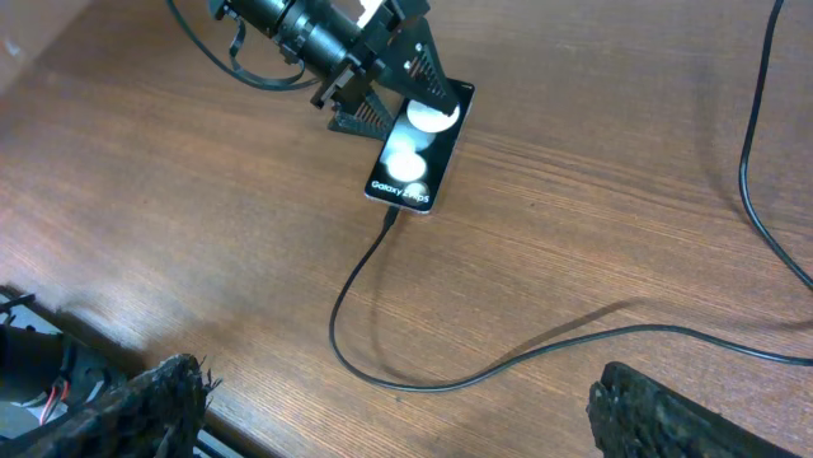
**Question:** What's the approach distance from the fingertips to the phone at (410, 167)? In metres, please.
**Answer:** 0.341 m

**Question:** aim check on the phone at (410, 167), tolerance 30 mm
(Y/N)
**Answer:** N

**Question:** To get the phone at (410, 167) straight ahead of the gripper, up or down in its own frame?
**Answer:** down

